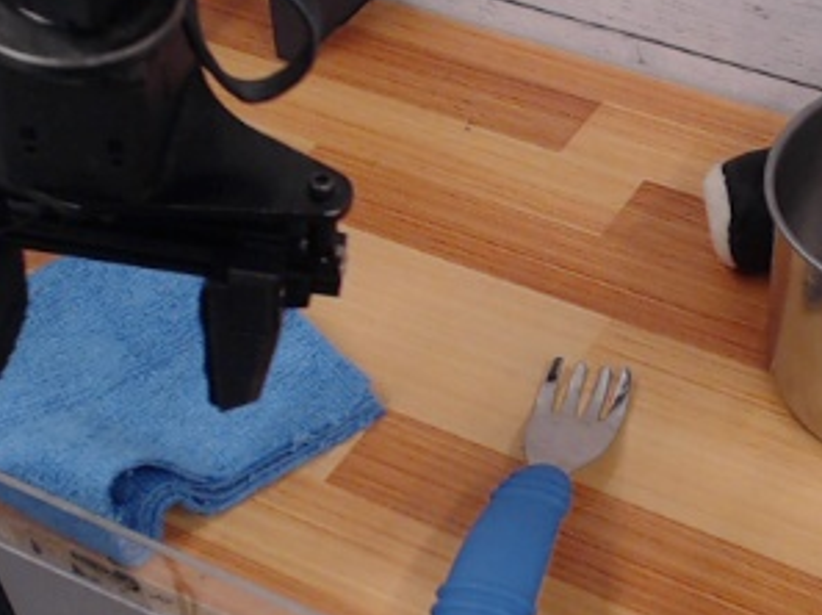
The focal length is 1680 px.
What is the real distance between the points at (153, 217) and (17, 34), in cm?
6.7
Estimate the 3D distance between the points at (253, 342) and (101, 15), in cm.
9.0
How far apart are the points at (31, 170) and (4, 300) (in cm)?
6.2
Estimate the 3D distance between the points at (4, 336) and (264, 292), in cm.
7.7
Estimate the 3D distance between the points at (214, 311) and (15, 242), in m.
0.045
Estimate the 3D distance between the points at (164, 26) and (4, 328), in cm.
11.3
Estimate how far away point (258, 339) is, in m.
0.359
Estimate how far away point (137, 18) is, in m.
0.299
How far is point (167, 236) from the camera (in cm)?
35.1
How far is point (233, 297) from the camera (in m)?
0.348
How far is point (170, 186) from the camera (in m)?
0.336
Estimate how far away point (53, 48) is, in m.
0.292
